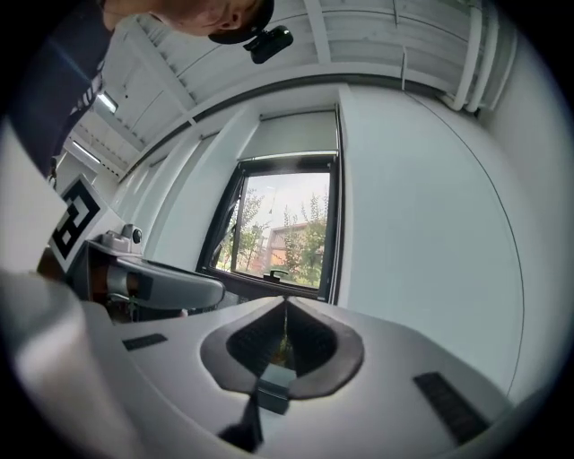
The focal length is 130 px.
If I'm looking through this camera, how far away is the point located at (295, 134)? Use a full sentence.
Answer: From the viewpoint of this photo, the point located at (295, 134) is 90.3 centimeters away.
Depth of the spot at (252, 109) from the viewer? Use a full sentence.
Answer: In camera coordinates, the spot at (252, 109) has a depth of 99.6 centimeters.
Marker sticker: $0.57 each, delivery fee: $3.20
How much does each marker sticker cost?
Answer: $0.57 each
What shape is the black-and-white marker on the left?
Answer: It is a square panel with a blocky pattern.
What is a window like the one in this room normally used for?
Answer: It lets in daylight and gives a view outside.
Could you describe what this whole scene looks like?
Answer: A fisheye view shows a white-walled room with a dark-framed window, and greenery is visible outside. A dark gripper on a grey surface fills the foreground. Part of a person wearing dark clothing and something black on their head appears at the top left.
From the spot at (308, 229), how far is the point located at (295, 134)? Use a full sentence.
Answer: distance from the spot at (308, 229) to the point located at (295, 134) is roughly 73.4 centimeters
